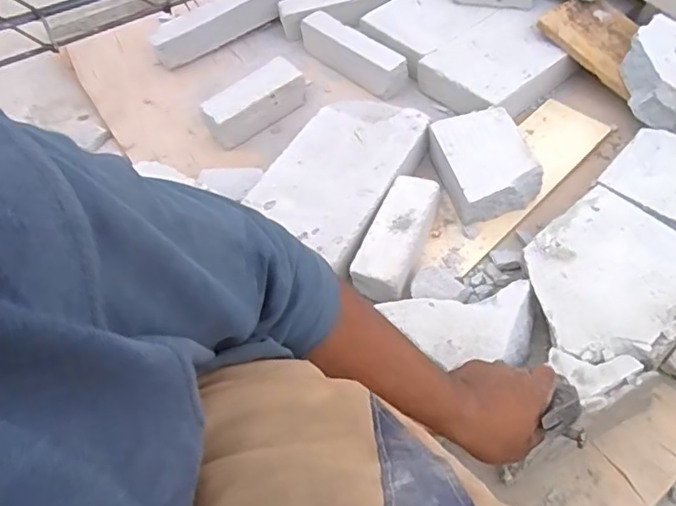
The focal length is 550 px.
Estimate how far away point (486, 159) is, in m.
0.885
